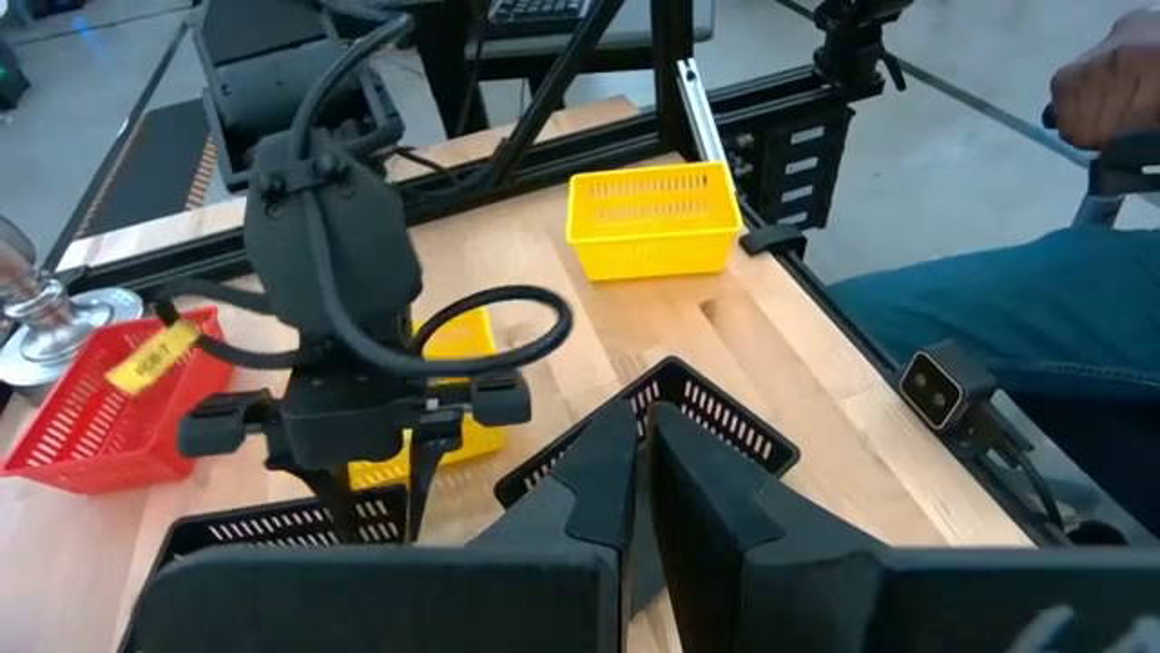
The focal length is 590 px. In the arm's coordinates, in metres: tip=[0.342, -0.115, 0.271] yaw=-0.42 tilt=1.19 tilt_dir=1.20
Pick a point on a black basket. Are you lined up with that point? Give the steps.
Black basket: pixel (292, 523)
Going straight down, the gripper lands: below the image
Error right in the image ≈ -0.227 m
Error up in the image ≈ 0.125 m
Image right, in the arm's axes = (cos(yaw), sin(yaw)) = (cos(-0.42), sin(-0.42)) = (0.913, -0.408)
Image up, in the arm's axes = (-sin(yaw), cos(yaw)) = (0.408, 0.913)
Move = error right × image right + error up × image up = -0.227 × (0.913, -0.408) + 0.125 × (0.408, 0.913) = (-0.156, 0.207) m
Goal = tip + move = (0.342, -0.115) + (-0.156, 0.207) = (0.186, 0.092) m
Length of the move = √((-0.156)² + 0.207²) = 0.259 m
Lined up (within 0.02 m)? 0.259 ≥ 0.02, so no
